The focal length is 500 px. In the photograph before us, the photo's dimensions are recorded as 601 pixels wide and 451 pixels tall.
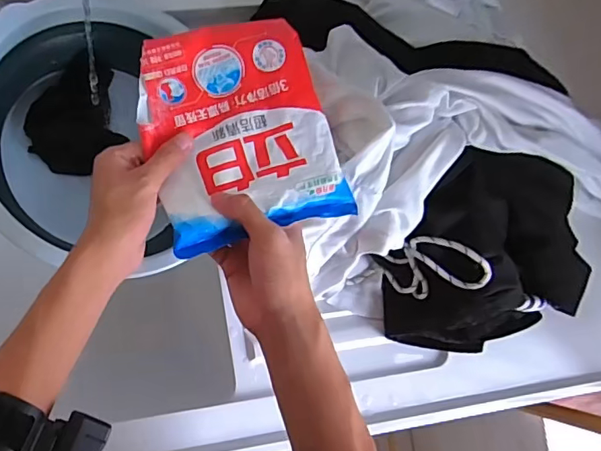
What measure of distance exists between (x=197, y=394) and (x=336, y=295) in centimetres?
24.6

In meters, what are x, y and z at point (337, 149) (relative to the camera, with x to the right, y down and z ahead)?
(0.029, -0.068, 0.477)

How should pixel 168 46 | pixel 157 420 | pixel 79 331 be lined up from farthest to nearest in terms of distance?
pixel 157 420 → pixel 168 46 → pixel 79 331

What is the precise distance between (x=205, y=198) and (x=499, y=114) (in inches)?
11.74

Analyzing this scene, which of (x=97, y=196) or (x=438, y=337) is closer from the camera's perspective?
(x=97, y=196)

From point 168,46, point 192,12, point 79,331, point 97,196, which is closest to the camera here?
point 79,331

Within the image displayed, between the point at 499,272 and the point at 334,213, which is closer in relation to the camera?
the point at 334,213

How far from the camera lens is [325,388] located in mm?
382

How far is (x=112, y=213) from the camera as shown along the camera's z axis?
14.08 inches

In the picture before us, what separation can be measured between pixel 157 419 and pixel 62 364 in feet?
0.66

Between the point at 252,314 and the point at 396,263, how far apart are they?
0.23 meters

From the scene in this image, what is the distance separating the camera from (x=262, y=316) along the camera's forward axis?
0.40 meters

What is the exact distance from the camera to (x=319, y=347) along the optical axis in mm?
388

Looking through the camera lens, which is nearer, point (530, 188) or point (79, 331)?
point (79, 331)

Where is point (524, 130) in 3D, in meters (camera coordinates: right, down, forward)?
(0.203, -0.088, 0.543)

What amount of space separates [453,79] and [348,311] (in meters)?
0.26

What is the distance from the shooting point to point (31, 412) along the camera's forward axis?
0.951ft

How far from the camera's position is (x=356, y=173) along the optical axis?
1.538ft

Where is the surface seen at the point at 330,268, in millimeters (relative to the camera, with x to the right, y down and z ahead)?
(29, 49, 578)

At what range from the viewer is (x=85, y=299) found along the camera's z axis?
1.113ft

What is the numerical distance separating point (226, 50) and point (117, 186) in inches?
6.15

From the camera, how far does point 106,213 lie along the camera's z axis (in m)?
0.36

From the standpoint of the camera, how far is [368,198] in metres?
0.48
